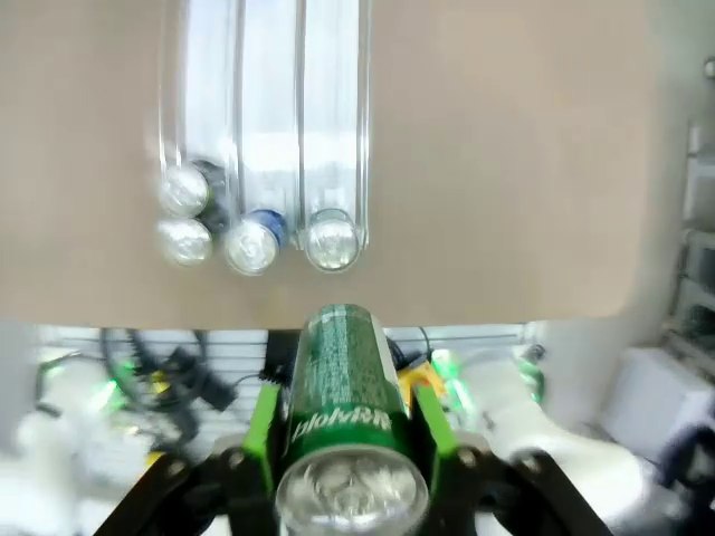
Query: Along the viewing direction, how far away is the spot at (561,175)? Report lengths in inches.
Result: Roughly 20.5 inches.
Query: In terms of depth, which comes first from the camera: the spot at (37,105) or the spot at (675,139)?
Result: The spot at (37,105).
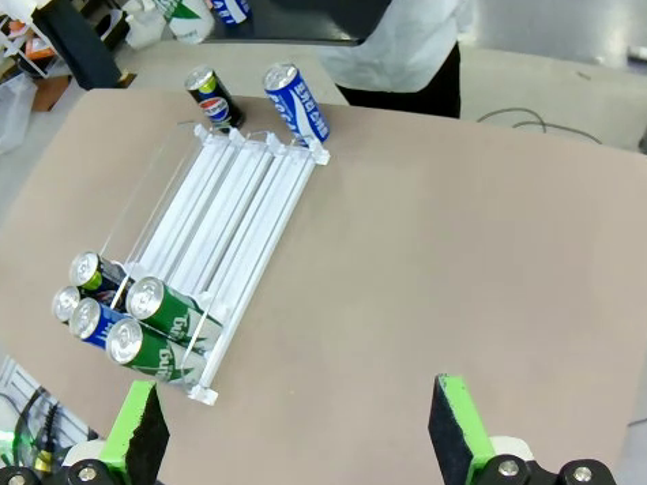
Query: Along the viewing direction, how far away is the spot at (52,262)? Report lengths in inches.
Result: Roughly 32.6 inches.
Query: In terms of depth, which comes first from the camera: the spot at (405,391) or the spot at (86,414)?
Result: The spot at (405,391).
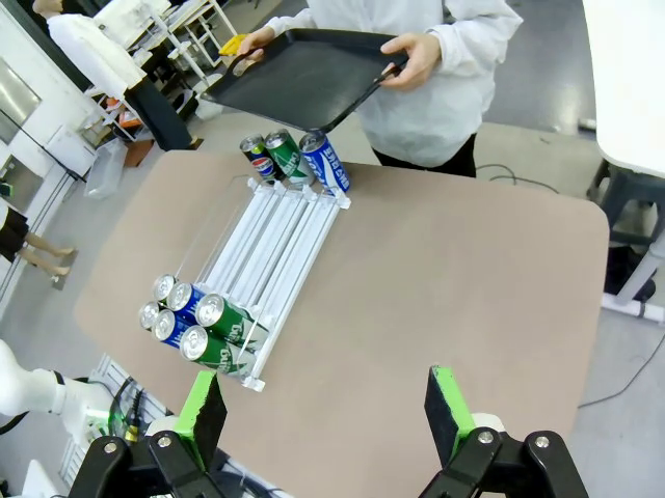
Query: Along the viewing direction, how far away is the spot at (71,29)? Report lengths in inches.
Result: Roughly 55.9 inches.
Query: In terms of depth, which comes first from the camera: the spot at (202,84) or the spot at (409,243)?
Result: The spot at (409,243).
